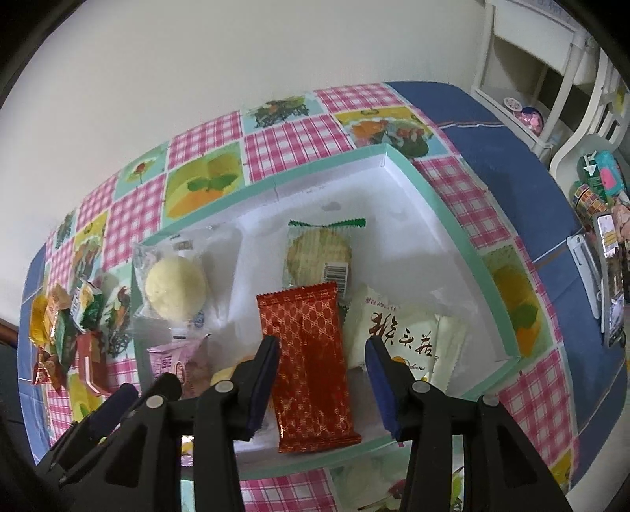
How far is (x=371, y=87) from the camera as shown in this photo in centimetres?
30.9

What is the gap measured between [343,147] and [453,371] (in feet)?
0.827

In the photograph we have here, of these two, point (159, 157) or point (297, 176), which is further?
point (159, 157)

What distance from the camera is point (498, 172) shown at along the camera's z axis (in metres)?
0.226

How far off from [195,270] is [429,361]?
0.190m

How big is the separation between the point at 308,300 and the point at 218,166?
216 mm

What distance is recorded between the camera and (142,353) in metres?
0.167

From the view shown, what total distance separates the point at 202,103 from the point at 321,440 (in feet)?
1.477

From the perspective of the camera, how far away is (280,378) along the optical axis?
15.6 centimetres

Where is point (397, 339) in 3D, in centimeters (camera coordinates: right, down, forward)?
(5.2, 4.2, 15.2)

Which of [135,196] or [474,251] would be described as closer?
[474,251]

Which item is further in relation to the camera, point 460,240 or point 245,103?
point 245,103

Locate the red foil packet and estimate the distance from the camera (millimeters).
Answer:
[309,364], 156 millimeters

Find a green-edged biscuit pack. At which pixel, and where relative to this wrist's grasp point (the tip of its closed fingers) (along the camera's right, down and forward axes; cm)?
(319,254), offset (-0.1, -5.3, 5.0)

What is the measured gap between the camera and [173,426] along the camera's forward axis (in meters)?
0.060

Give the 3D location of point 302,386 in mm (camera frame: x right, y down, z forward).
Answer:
(-11, 74, 152)

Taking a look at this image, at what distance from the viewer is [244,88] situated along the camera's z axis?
281 millimetres

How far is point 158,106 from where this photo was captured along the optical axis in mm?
247

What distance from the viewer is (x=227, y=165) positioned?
0.259 metres
